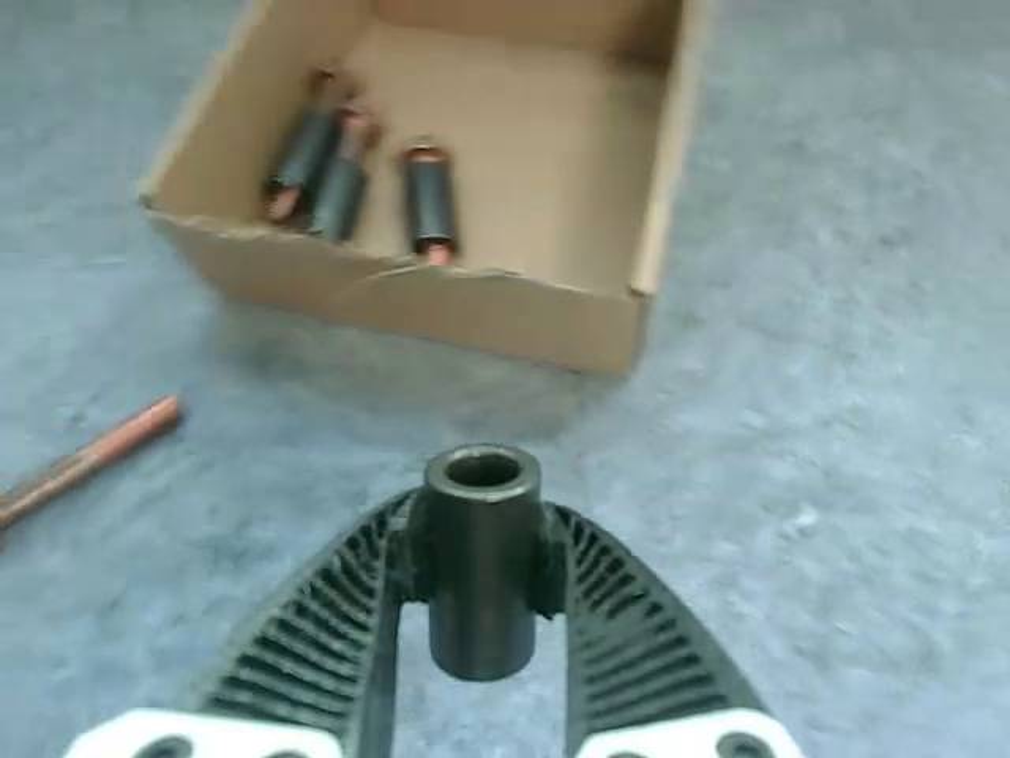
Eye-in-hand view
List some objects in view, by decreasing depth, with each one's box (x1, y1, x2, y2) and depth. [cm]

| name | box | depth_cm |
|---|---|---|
| cardboard box | [142, 0, 701, 373] | 28.9 |
| copper rod | [338, 104, 380, 164] | 27.5 |
| black cylinder with copper rod | [267, 68, 358, 223] | 25.9 |
| black cylinder with copper rod | [402, 142, 459, 265] | 25.9 |
| black cylinder with copper rod | [308, 106, 379, 242] | 25.4 |
| black cylinder with copper rod | [0, 396, 181, 531] | 22.1 |

